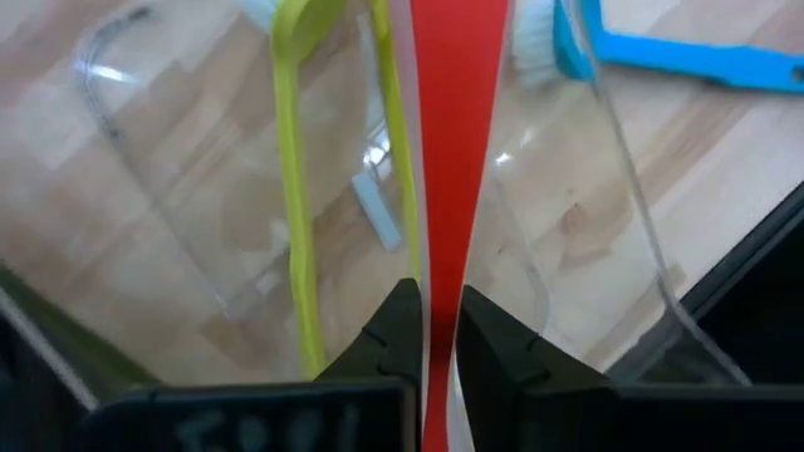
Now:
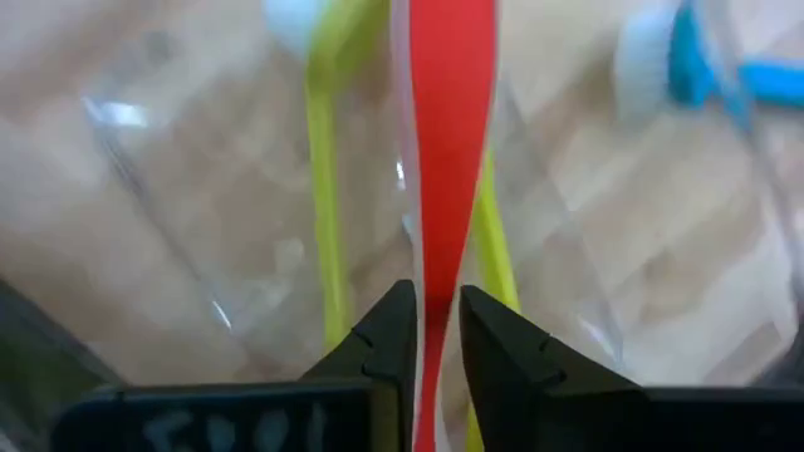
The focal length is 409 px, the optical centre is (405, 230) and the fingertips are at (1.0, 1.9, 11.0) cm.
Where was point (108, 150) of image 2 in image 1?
[97, 107]
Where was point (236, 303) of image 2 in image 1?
[221, 273]
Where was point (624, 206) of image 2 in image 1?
[538, 167]
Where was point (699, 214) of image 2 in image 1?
[602, 172]
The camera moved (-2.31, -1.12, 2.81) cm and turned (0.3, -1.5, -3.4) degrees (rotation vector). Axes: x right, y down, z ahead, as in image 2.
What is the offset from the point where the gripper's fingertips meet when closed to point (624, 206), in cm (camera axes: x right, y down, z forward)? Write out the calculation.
Match in image 1: (538, 167)
Lens distortion: small
With the camera's turn undone = (538, 167) rotated by (-0.3, 1.5, 3.4) degrees = (553, 177)
Disparity in x = 553 − 624 = -71 px
Pixels from centre = 553 − 405 = 148 px
Depth = (focal length × move right − pixels from centre × move ahead) ÷ disparity = (409 × (-2.31) − 148 × 2.81) ÷ (-71) = (-944.79 − 415.88) ÷ (-71) = -1360.67 ÷ (-71) = 19.2 cm
Right of the camera = (x − centre x) × depth ÷ focal length = (624 − 405) × 19.2 ÷ 409 = 10.3 cm
Down from the camera = (y − centre y) × depth ÷ focal length = (206 − 230) × 19.2 ÷ 409 = -1.1 cm
Offset = (right, down, depth) − fingertips = (10.3, -1.1, 19.2) − (1.0, 1.9, 11.0) = (9.3, -3.0, 8.2) cm
Would closing now pinch that exact spot? no
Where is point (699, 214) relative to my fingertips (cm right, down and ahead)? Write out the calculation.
Match in image 1: (602, 172)
Lens distortion: small
With the camera's turn undone = (602, 172) rotated by (-0.3, 1.5, 3.4) degrees = (618, 186)
Disparity in x = 618 − 699 = -81 px
Pixels from centre = 618 − 405 = 213 px
Depth = (focal length × move right − pixels from centre × move ahead) ÷ disparity = (409 × (-2.31) − 213 × 2.81) ÷ (-81) = (-944.79 − 598.53) ÷ (-81) = -1543.32 ÷ (-81) = 19.1 cm
Right of the camera ≈ 13.9 cm
Down from the camera ≈ -0.8 cm
Offset = (right, down, depth) − fingertips = (13.9, -0.8, 19.1) − (1.0, 1.9, 11.0) = (12.9, -2.7, 8.1) cm
Would closing now pinch that exact spot? no
